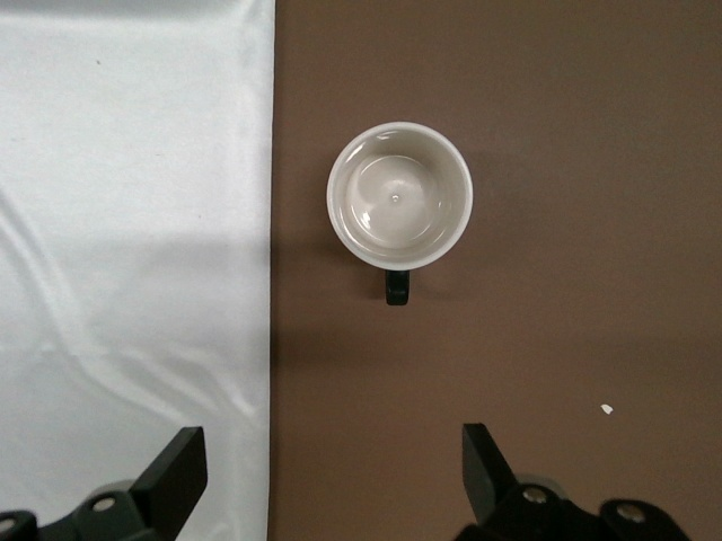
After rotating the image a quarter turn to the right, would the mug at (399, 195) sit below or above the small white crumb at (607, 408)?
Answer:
above
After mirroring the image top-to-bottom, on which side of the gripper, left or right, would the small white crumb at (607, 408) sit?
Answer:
right
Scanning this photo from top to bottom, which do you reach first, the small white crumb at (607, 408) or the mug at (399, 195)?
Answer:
the mug
